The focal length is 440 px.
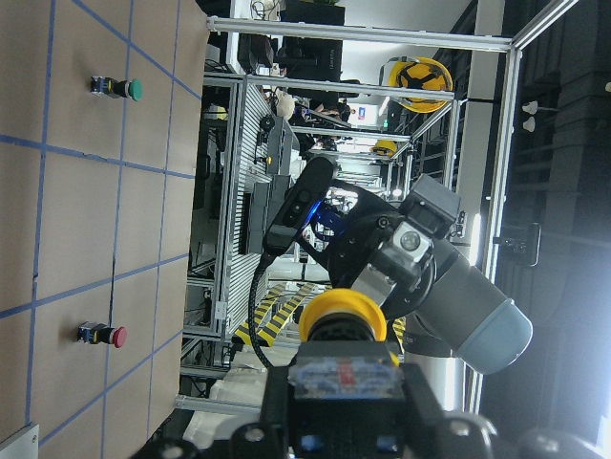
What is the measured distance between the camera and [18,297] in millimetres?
641

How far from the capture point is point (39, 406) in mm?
715

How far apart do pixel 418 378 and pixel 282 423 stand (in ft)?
0.15

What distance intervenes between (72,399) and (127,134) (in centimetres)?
52.2

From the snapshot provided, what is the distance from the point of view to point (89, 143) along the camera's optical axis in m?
0.78

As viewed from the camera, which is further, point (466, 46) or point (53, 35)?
point (466, 46)

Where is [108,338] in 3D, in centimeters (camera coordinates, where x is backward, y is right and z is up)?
(-81.1, -36.6, -19.5)

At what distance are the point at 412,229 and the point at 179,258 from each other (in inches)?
45.25

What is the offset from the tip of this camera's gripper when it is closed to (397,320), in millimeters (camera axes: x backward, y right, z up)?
(-324, 85, -40)

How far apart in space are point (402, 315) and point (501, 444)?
17.8 centimetres

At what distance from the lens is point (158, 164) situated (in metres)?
1.09

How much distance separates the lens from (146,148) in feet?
3.32

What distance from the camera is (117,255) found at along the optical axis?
928 mm

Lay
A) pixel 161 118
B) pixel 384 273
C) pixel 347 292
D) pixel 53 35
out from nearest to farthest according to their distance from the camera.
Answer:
pixel 347 292 < pixel 384 273 < pixel 53 35 < pixel 161 118

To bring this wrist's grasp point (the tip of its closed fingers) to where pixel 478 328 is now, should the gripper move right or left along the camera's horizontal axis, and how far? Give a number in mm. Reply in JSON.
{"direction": "right", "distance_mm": 144}

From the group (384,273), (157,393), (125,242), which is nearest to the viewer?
(384,273)

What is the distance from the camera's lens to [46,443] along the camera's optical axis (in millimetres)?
743

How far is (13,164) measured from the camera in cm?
60.5

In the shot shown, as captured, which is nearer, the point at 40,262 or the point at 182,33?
the point at 40,262

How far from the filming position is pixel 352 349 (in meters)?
0.15

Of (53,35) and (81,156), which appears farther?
(81,156)

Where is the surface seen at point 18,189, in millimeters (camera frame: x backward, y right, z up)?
(-618, -405, 58)

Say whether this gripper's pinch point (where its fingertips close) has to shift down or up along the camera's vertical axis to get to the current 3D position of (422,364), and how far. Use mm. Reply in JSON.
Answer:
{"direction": "down", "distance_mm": 89}

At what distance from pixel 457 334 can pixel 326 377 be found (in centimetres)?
31.0

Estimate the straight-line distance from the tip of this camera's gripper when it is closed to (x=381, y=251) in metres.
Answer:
0.10

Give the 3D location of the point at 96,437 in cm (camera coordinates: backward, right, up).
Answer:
(-91.4, -43.7, -42.6)

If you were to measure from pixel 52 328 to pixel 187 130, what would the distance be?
2.284 ft
